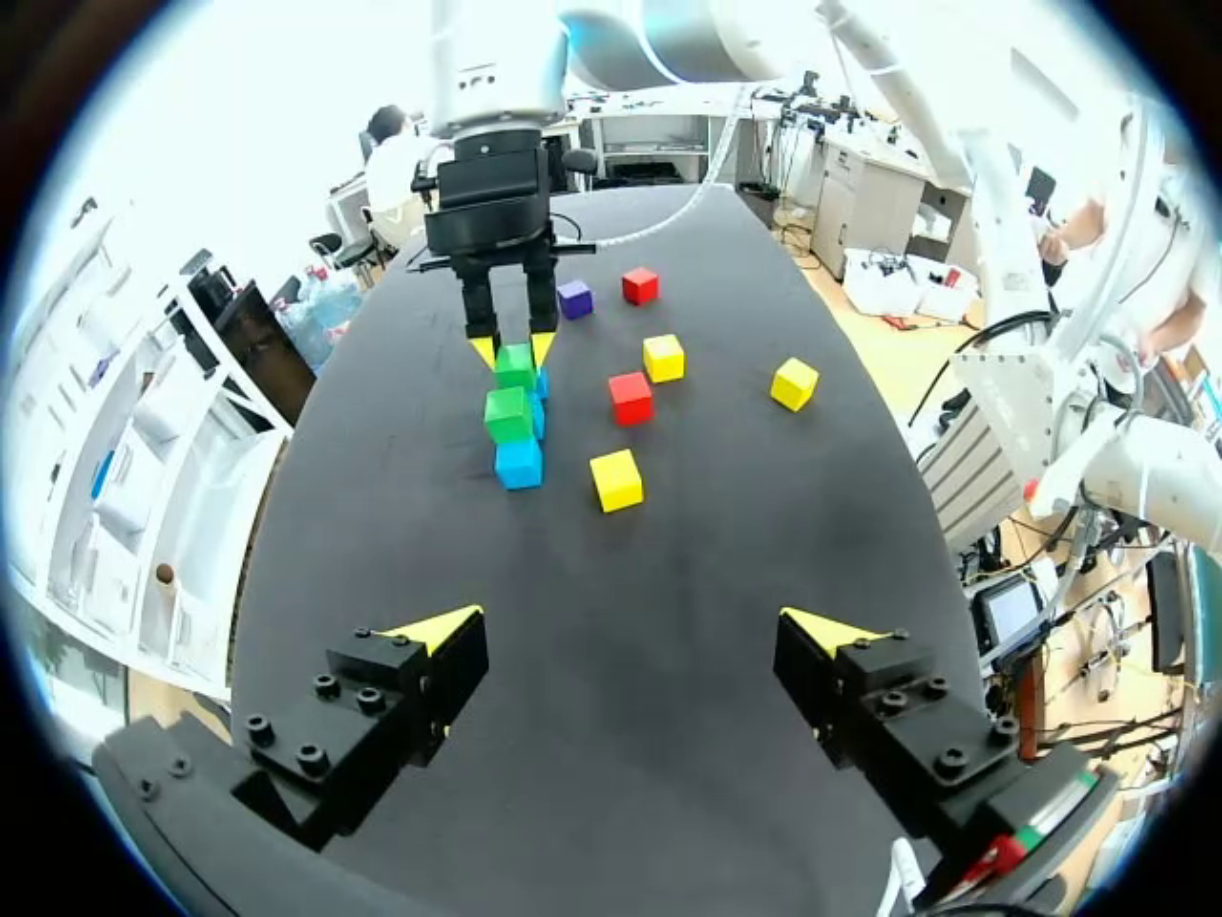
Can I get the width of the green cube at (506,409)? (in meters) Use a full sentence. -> The breadth of the green cube at (506,409) is about 0.036 meters.
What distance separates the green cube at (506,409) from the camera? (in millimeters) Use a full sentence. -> From the lens, the green cube at (506,409) is about 288 millimeters away.
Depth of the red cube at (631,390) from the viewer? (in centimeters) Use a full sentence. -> The red cube at (631,390) has a depth from the camera of 32.8 centimeters.
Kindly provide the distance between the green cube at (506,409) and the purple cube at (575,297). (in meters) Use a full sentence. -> From the green cube at (506,409) to the purple cube at (575,297) it is 0.194 meters.
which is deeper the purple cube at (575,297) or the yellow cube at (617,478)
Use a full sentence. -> Looking at the purple cube at (575,297) and the yellow cube at (617,478), the one further back is the purple cube.
